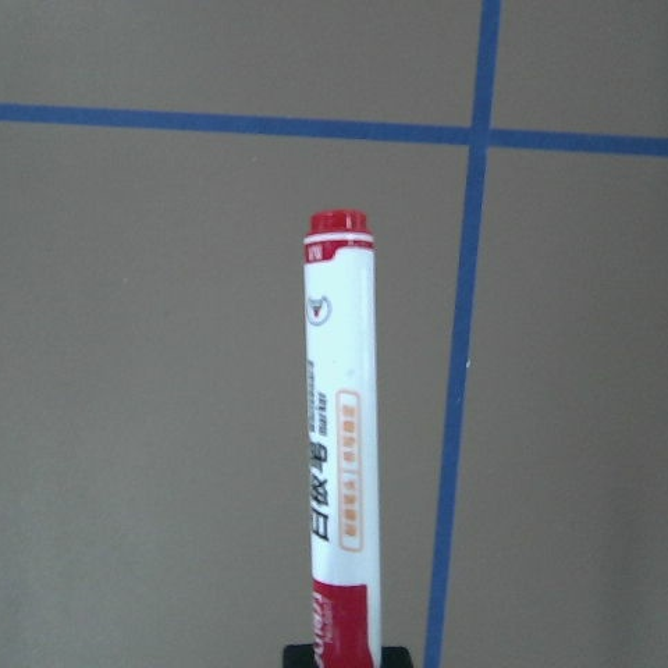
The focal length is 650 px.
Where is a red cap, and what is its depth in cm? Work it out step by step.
Pixel: (341, 219)
Opposite edges: (311, 221), (365, 221)
Apparent size = 365 - 311 = 54 px
Physical size ~ 1.1 cm
Depth = focal length * physical size / apparent size = 650 * 1.1 / 54 = 13.2 cm
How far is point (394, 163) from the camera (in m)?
0.363
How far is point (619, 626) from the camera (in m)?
0.393
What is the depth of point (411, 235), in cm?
36.9
